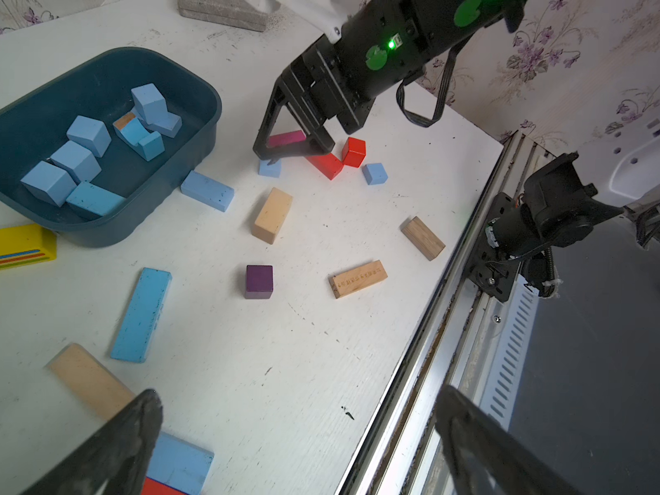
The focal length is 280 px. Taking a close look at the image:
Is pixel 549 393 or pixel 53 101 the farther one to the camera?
pixel 549 393

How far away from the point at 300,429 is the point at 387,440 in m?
0.097

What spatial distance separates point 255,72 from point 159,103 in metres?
0.202

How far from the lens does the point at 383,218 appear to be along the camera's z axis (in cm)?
43.3

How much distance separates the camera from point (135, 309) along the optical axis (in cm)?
26.2

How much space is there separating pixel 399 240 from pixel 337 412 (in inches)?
9.21

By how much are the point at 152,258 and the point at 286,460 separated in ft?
0.802

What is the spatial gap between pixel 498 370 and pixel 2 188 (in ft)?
1.996

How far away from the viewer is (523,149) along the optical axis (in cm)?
63.1

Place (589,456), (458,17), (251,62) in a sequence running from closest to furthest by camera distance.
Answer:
(458,17) < (589,456) < (251,62)

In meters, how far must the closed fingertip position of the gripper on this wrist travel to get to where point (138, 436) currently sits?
0.050

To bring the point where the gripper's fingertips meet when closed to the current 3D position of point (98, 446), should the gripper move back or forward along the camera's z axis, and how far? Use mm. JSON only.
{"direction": "back", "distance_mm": 32}

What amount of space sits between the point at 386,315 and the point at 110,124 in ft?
1.436

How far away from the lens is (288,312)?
0.327 m

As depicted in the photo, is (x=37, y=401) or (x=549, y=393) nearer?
(x=37, y=401)

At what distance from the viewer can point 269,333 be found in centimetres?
31.0

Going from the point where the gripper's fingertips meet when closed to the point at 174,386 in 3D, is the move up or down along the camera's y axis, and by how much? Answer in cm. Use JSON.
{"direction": "down", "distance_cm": 7.9}

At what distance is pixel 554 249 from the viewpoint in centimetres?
52.2

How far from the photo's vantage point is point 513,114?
0.646 meters

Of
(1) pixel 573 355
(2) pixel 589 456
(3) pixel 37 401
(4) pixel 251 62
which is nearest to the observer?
(3) pixel 37 401

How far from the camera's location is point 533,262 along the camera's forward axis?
47.3 centimetres

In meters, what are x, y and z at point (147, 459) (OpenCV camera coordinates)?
(-0.057, 0.062, 0.082)

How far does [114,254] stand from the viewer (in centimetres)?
28.7

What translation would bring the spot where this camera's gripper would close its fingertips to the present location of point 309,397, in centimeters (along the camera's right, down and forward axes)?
(-1.3, 10.1, 20.3)

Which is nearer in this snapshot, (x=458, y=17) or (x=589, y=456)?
(x=458, y=17)

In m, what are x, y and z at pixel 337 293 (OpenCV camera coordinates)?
(0.008, 0.052, 0.347)

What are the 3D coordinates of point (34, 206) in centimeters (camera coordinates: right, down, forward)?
(-32.6, -4.2, 27.2)
